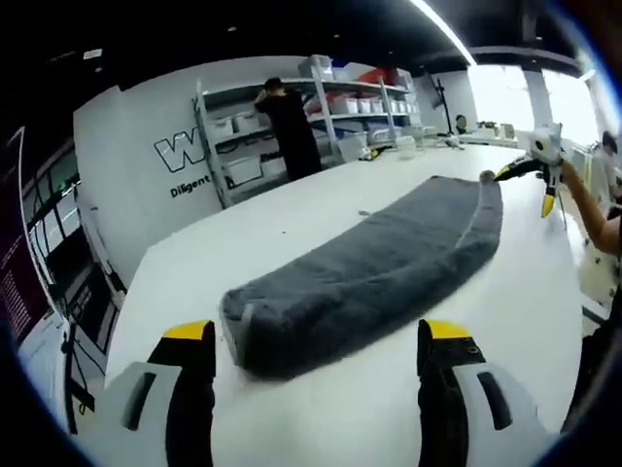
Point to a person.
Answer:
[290, 122]

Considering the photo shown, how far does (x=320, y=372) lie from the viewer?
0.532 feet

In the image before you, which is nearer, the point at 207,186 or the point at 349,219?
the point at 349,219

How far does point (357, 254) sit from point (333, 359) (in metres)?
0.18

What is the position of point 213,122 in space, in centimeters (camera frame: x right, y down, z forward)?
(-107.1, -116.9, 175.3)

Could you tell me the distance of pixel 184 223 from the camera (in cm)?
217.1

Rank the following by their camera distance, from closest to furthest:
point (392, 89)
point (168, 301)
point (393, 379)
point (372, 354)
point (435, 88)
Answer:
point (393, 379) < point (372, 354) < point (168, 301) < point (435, 88) < point (392, 89)

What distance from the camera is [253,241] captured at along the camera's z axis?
19.08 inches

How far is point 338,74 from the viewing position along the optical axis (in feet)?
7.86

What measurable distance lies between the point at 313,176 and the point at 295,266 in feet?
2.96

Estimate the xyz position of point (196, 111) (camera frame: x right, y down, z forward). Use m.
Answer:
(-1.493, -1.537, 1.954)

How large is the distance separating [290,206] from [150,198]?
2203 millimetres

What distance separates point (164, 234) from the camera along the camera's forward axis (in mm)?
2019

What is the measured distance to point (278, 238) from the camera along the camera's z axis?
0.47m

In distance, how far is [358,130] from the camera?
357.4 centimetres

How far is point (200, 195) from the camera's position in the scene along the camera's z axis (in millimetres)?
2248

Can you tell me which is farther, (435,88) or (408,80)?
(408,80)

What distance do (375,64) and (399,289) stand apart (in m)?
5.28
